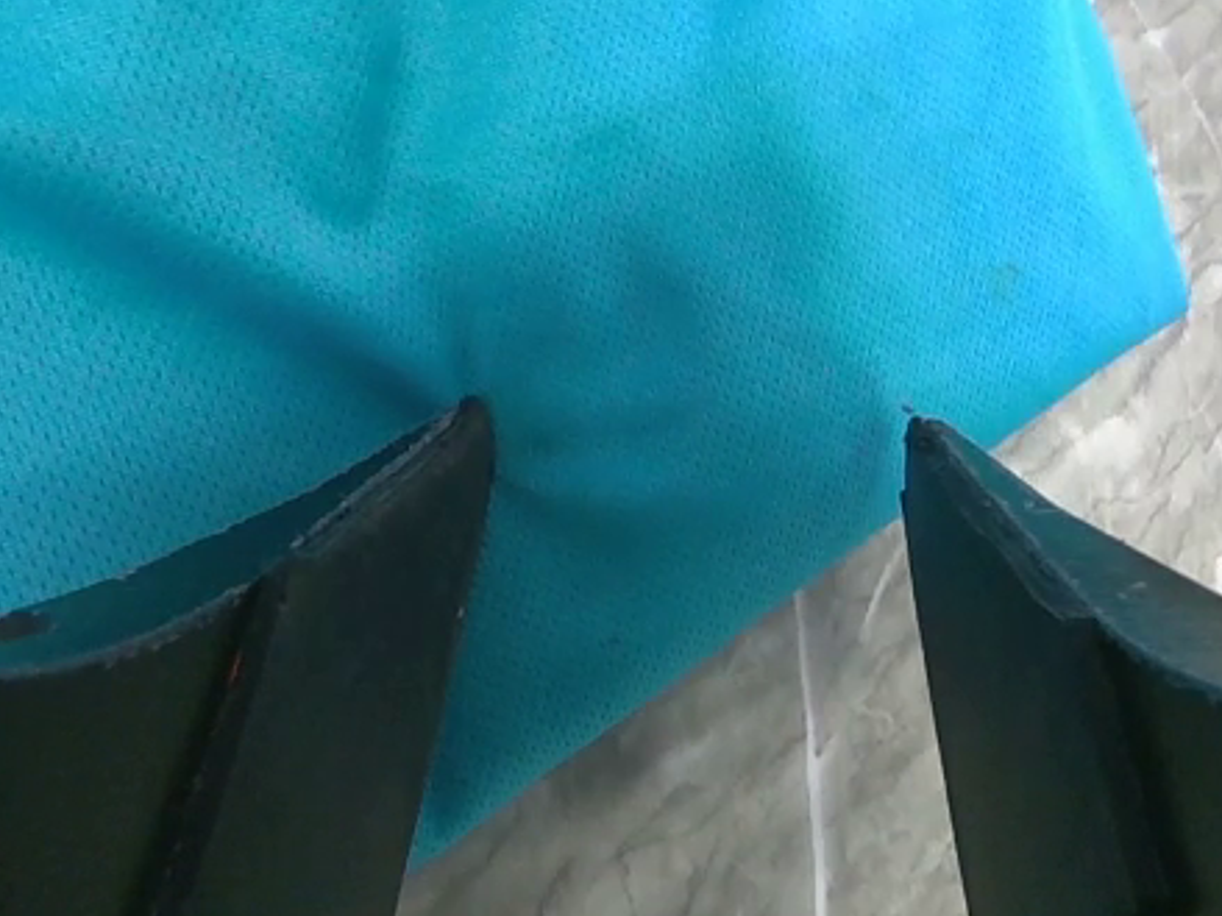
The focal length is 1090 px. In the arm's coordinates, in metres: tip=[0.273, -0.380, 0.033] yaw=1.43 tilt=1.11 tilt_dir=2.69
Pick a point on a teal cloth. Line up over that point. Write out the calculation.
Teal cloth: pixel (374, 29)
Where the gripper would land: (653, 438)
Gap right in the image ≈ -0.042 m
Gap up in the image ≈ 0.054 m
Image right, in the arm's axes = (cos(yaw), sin(yaw)) = (cos(1.43), sin(1.43)) = (0.140, 0.990)
Image up, in the arm's axes = (-sin(yaw), cos(yaw)) = (-0.990, 0.140)
Move = gap right · image right + gap up · image up = -0.042 · (0.140, 0.990) + 0.054 · (-0.990, 0.140) = (-0.059, -0.034) m
Target = tip + move = (0.273, -0.380) + (-0.059, -0.034) = (0.214, -0.414) m
Length of the move = √((-0.059)² + (-0.034)²) = 0.068 m
Lined up before the move (within 0.02 m)? 0.068 ≥ 0.02, so no
